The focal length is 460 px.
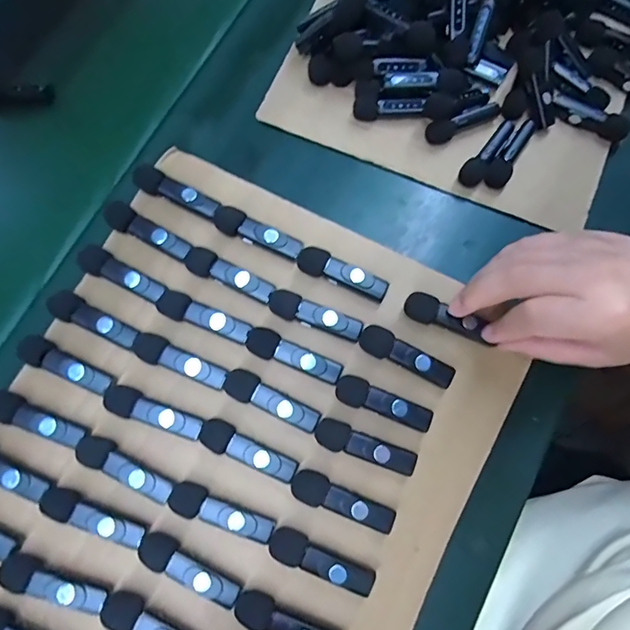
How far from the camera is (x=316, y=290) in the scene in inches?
12.62

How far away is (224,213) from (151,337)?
10.0cm

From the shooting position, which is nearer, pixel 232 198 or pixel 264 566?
pixel 264 566

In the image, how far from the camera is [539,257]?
26.7 cm

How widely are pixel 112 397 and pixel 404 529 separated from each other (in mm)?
204

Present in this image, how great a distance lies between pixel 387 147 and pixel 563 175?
14.9cm

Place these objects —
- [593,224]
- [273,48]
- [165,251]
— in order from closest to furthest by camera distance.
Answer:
[165,251] < [593,224] < [273,48]

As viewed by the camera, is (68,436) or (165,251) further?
(165,251)

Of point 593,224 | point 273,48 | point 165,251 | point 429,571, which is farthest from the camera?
point 273,48

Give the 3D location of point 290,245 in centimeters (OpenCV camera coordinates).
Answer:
(-1.7, -4.9, 31.7)

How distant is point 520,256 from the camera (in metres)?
0.27

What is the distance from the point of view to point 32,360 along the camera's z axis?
0.961 ft

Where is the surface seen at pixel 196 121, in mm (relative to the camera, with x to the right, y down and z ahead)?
(-105, -171, 403)

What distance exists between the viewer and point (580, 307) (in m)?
0.24

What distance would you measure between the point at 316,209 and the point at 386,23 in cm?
15.9

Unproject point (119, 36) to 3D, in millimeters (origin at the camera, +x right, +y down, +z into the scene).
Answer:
(-192, -273, 447)

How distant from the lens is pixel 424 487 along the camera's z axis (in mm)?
294

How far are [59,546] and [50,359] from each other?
117mm

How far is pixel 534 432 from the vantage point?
33.9cm

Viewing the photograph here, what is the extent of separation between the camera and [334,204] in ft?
1.28

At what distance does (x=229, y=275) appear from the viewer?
307mm

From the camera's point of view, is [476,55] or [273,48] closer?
[476,55]
